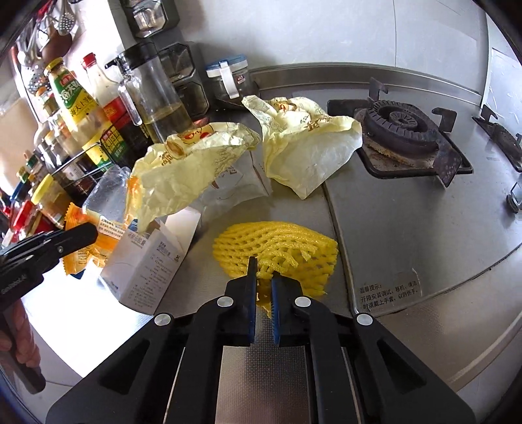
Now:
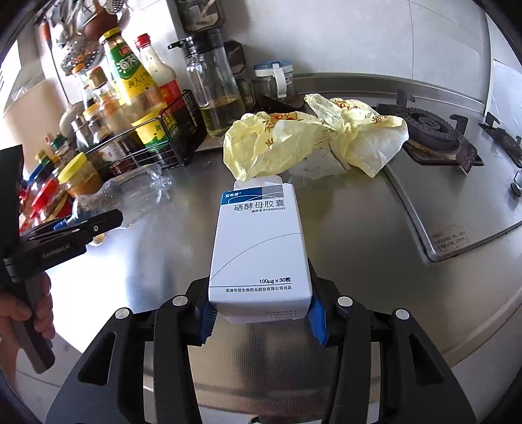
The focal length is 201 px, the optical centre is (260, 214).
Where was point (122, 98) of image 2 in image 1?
[70, 125]
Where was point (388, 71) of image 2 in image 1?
[365, 58]
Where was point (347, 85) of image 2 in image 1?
[316, 76]
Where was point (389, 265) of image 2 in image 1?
hidden
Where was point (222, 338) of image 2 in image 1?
hidden
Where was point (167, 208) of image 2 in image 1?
hidden
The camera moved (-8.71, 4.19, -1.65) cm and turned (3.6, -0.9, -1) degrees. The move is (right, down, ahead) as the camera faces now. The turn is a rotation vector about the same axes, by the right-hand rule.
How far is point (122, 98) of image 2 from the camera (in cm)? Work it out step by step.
Match in image 1: (70, 125)
Lens distortion: too large to triangulate
Depth by eye ≈ 21.0 cm
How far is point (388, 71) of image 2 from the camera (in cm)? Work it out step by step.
Match in image 1: (365, 58)
Lens distortion: too large to triangulate
Depth by eye ≈ 37.4 cm
